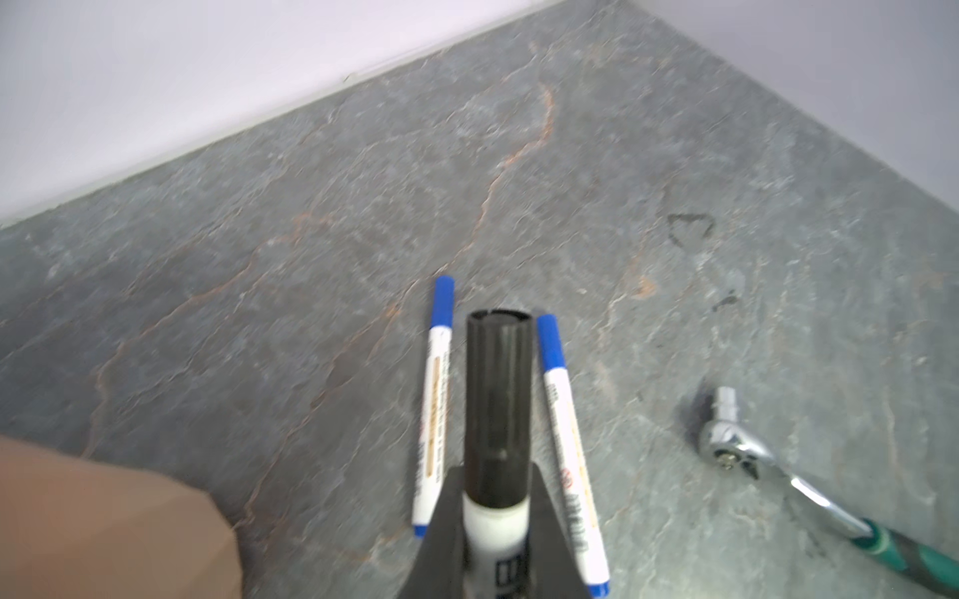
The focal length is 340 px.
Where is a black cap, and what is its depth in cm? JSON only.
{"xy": [497, 329], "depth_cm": 6.1}
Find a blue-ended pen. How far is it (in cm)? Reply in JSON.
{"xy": [581, 510], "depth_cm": 17.4}
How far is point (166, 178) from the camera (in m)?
0.254
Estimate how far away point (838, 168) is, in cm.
32.6
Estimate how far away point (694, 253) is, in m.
0.266
